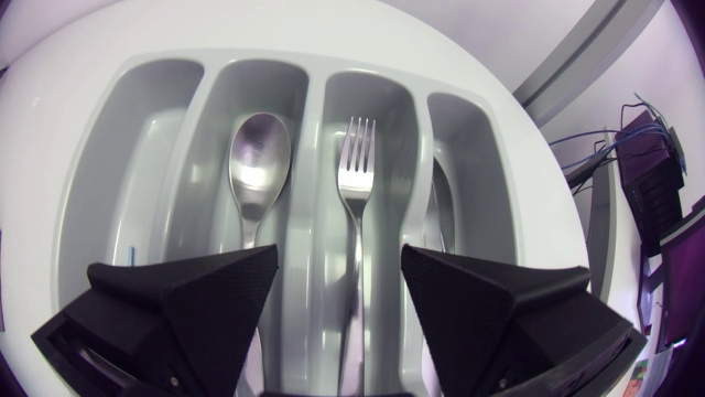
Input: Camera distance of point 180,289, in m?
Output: 0.046
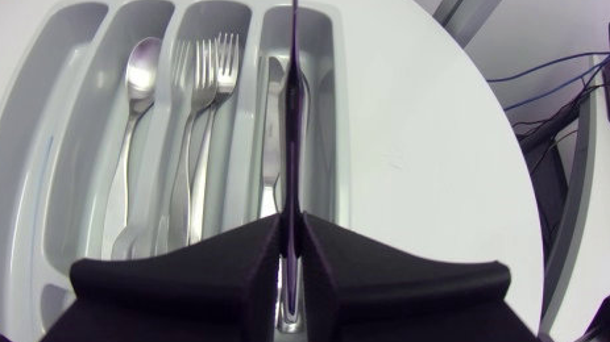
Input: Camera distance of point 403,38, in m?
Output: 0.309
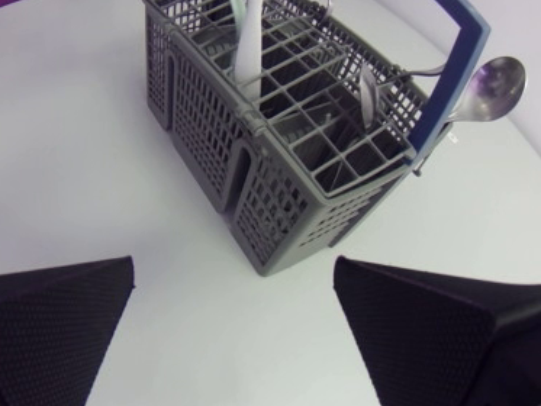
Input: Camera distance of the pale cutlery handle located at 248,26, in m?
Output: 0.154
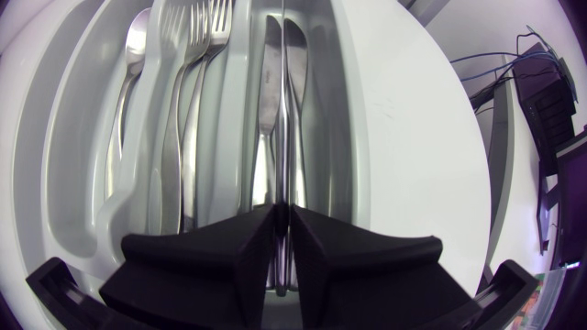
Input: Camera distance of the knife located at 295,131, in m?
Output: 0.130
